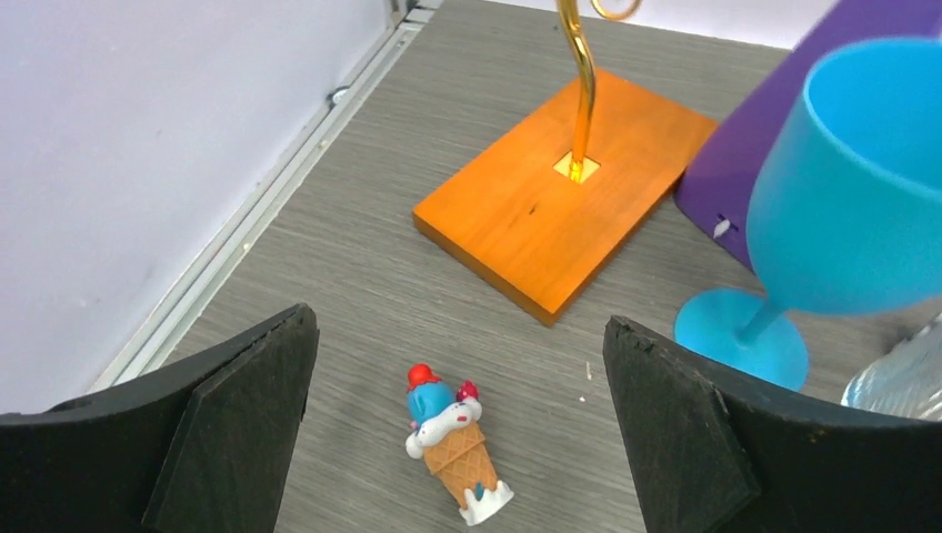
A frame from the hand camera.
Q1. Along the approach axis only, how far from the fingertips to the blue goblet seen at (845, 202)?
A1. That'd be 0.03 m.

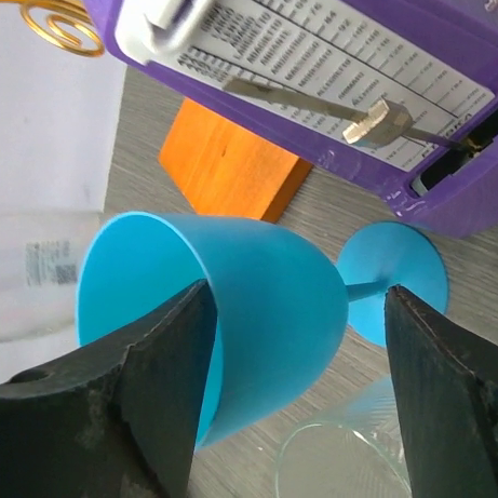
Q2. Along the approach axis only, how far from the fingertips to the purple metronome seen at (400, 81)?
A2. That'd be 0.04 m.

